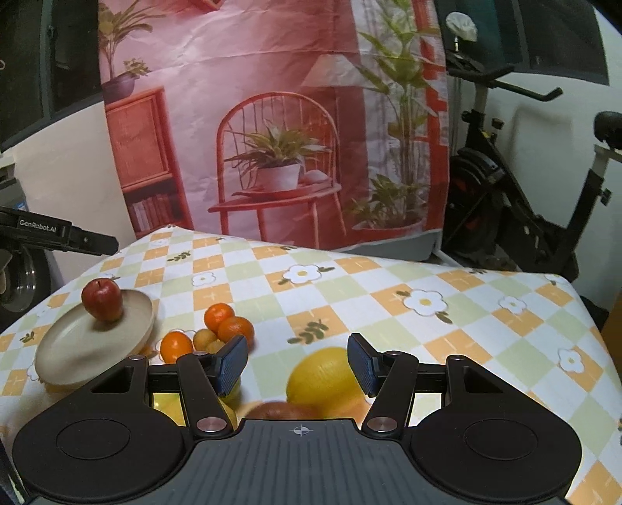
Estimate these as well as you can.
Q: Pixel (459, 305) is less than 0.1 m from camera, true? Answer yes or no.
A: no
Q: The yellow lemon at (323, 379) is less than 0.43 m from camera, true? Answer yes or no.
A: yes
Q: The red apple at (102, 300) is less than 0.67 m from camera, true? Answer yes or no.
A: yes
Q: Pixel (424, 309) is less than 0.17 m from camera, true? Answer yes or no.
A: no
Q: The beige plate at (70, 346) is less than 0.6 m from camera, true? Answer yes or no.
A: yes
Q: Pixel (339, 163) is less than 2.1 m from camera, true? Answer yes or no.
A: yes
